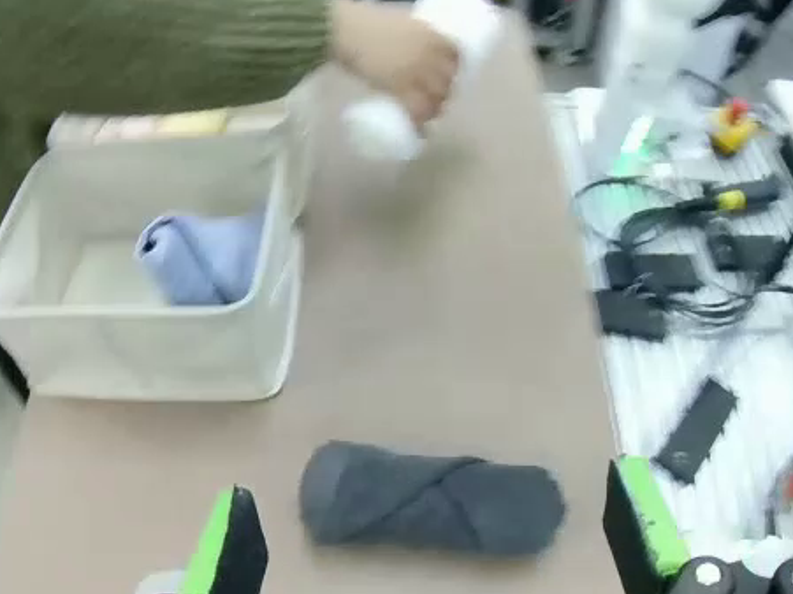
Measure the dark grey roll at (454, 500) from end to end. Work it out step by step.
Actual size ≈ 20.6 cm
Edges: (301, 490), (563, 508)
Size in the image = √((563 − 301)² + (508 − 490)²) = 263 px
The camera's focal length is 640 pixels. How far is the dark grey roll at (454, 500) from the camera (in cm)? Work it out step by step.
Distance = focal length × actual size / size in the image = 640 × 20.6 / 263 = 50.1 cm
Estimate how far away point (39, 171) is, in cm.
62.1
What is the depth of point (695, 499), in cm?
66.0
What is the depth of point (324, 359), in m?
0.630
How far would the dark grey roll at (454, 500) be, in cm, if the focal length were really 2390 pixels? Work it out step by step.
Distance = focal length × actual size / size in the image = 2390 × 20.6 / 263 = 187.2 cm
